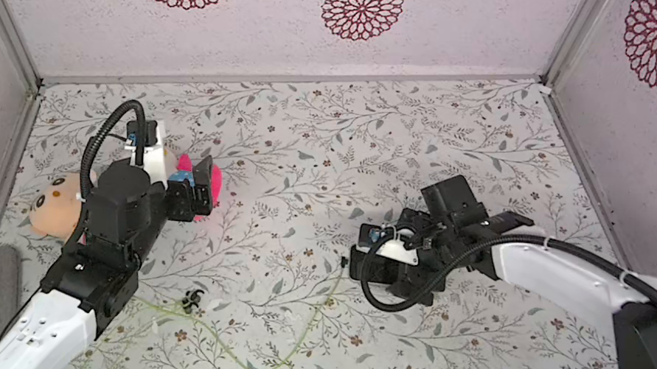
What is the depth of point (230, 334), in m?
0.877
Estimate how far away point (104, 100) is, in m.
1.202
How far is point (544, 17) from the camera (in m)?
1.164
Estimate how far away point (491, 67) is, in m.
1.276
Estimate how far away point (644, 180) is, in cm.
99.8
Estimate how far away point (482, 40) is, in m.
1.216
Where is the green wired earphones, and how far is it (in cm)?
(192, 303), 89.9 cm
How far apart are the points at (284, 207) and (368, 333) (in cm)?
26.7
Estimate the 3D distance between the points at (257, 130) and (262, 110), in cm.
6.0
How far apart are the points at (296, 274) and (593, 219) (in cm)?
56.8
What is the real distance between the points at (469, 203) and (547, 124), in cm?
55.6
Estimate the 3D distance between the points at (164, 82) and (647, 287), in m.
0.976
